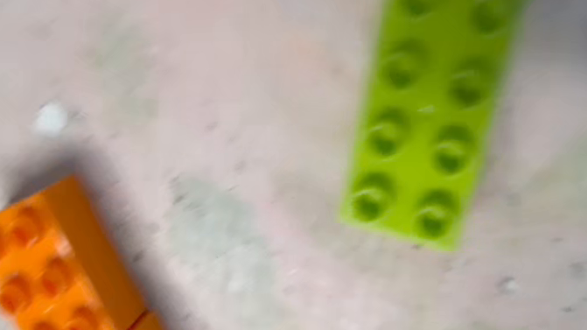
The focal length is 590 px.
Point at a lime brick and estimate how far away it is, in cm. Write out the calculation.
Position in the image: (451, 14)
Edges: (368, 88), (492, 119)
Size in the image = sqrt((492 - 368)^2 + (119 - 88)^2) = 128 px
True size: about 3.0 cm
Distance = focal length * true size / size in the image = 590 * 3.0 / 128 = 13.8 cm
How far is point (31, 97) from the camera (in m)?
0.19
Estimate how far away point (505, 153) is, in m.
0.16
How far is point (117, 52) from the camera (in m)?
0.18
